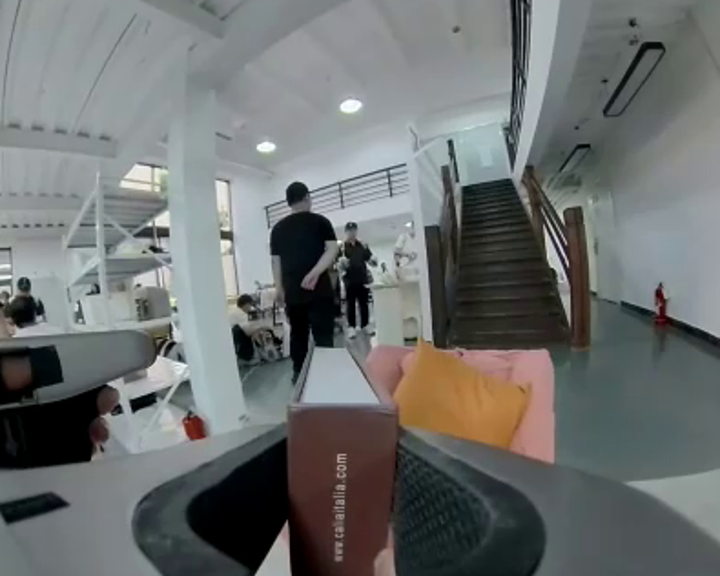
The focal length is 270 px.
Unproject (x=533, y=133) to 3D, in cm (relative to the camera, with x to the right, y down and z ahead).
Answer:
(209.6, -184.1, 279.1)

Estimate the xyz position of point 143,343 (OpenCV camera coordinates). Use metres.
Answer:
(-0.127, 0.033, 0.133)

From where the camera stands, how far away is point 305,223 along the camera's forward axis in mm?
1992

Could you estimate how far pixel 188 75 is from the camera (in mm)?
1349

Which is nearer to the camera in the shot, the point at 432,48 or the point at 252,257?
the point at 432,48

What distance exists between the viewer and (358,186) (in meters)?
7.205

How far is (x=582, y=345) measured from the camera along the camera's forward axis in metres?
2.095

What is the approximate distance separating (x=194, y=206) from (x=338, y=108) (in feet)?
19.940

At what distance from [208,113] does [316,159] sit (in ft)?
21.822

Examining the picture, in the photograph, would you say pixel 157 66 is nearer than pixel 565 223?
Yes

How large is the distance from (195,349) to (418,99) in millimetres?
7101

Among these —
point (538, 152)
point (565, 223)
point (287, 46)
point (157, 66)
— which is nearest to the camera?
point (157, 66)

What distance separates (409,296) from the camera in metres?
2.987

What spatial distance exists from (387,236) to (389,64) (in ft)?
12.857

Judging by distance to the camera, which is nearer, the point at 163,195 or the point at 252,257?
the point at 163,195

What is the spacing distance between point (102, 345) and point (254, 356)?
10.055 feet

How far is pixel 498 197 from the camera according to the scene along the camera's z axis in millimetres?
5056

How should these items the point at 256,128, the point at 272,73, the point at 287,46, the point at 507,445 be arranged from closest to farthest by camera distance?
the point at 507,445 → the point at 287,46 → the point at 272,73 → the point at 256,128

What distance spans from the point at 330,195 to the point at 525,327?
631.4 cm

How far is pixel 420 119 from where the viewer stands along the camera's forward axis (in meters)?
6.604

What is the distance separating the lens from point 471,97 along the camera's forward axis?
581.3 cm

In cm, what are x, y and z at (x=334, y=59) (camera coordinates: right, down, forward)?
(-43.5, -446.6, 445.9)

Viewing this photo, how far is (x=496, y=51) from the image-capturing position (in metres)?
4.309
